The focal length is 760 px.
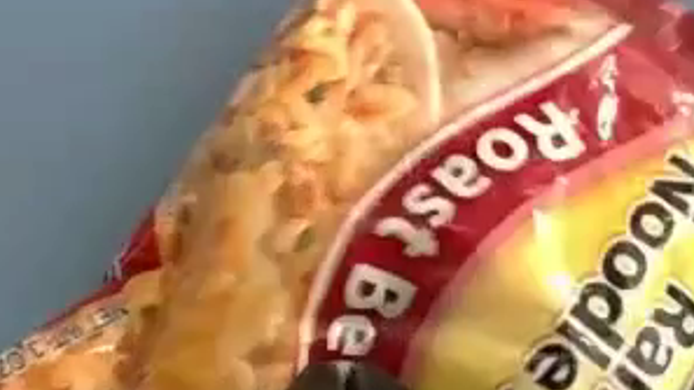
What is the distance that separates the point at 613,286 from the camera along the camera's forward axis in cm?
11.3

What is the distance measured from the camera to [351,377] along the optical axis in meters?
0.10

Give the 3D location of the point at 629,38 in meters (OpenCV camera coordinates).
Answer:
(0.043, -0.023, 0.123)

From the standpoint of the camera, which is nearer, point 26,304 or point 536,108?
point 536,108

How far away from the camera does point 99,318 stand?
0.12 m

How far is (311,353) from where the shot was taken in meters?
0.11

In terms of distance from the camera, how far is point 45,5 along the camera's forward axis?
0.524ft

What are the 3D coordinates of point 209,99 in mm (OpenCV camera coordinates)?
(-28, -19, 155)

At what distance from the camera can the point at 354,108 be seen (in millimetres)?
115

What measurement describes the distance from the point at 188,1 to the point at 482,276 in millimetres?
89

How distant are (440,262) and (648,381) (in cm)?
3.5

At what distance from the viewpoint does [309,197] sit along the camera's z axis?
11.2 cm

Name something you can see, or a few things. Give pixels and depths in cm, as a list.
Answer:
- packet (477, 304): 10.9 cm

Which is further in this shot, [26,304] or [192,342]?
[26,304]

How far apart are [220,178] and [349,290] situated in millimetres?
26

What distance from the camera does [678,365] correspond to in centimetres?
11.3
